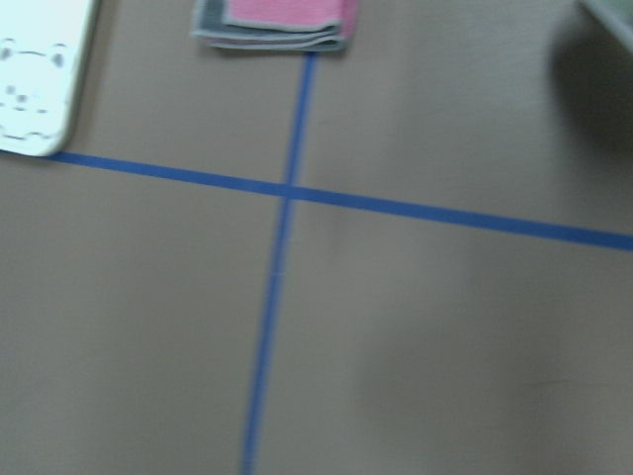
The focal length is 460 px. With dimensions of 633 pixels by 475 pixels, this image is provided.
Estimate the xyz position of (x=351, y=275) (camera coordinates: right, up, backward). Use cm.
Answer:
(2.6, -2.9, -33.4)

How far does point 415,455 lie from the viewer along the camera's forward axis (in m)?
0.31

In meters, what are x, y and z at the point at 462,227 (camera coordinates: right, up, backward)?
(0.101, 0.006, -0.316)

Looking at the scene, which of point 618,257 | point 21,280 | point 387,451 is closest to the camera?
point 618,257

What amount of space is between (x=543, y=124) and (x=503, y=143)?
0.03 meters

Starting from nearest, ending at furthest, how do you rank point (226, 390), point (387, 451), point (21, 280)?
1. point (387, 451)
2. point (226, 390)
3. point (21, 280)

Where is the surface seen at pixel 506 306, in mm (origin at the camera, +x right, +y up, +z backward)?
(126, -47, -303)

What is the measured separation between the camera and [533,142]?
30.8 cm

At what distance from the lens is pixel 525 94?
12.29 inches

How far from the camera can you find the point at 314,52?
35.8 cm

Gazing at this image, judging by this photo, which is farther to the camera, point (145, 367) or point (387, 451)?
point (145, 367)

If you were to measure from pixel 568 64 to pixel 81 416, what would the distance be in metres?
0.47

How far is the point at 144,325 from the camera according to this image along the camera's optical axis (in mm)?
379

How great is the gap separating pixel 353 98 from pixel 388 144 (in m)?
0.05

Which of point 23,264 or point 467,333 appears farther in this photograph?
point 23,264

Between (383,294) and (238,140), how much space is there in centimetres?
16.9

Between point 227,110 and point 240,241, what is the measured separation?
0.11 metres

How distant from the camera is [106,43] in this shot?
0.41 metres

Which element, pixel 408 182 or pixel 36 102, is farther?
pixel 36 102

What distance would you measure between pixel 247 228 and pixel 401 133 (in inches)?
5.44

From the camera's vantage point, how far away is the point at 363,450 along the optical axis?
32.1 centimetres

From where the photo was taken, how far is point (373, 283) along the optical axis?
329 mm

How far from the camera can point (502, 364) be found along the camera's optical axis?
301 millimetres
